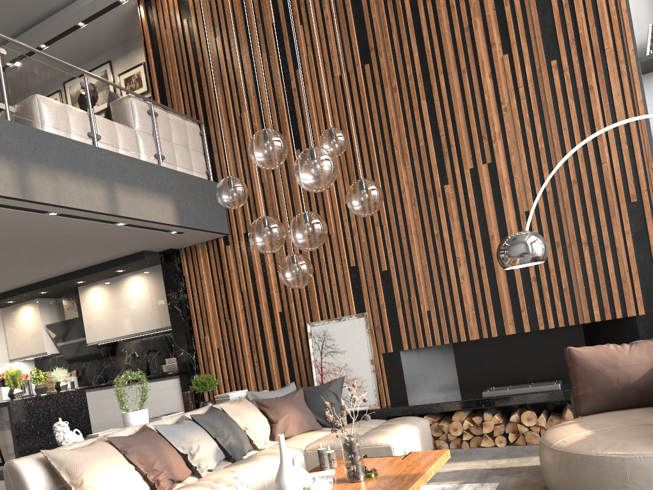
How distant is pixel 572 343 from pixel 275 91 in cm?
410

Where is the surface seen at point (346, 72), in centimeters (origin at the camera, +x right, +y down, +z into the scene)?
(21, -175, 616)

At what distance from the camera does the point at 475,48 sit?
5586mm

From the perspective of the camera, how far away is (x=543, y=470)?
11.0 ft

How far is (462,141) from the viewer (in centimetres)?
552

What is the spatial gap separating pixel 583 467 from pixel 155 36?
677 cm

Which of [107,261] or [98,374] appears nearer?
[107,261]

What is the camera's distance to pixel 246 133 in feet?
21.7

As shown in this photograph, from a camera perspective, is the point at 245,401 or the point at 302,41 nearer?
the point at 245,401

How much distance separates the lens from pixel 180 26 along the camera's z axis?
7174 millimetres

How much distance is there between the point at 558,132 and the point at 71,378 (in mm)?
7224

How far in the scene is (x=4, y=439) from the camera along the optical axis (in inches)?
229

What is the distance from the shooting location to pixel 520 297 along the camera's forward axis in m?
5.14

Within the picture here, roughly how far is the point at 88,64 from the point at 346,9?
4343 millimetres

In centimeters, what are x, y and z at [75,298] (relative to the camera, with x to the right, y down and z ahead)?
(-364, 77, 810)

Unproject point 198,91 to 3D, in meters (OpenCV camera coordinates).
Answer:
(-1.52, -1.79, 7.01)

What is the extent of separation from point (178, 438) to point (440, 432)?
2.55 m

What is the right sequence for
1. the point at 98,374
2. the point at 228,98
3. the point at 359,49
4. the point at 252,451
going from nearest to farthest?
the point at 252,451
the point at 359,49
the point at 228,98
the point at 98,374

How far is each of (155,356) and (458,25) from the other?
5487 millimetres

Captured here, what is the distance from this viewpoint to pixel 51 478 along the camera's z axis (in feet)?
10.9

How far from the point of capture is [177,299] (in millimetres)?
6772

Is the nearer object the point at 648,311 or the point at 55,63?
the point at 648,311

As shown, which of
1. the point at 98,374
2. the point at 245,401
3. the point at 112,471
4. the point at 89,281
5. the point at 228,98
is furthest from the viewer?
the point at 98,374
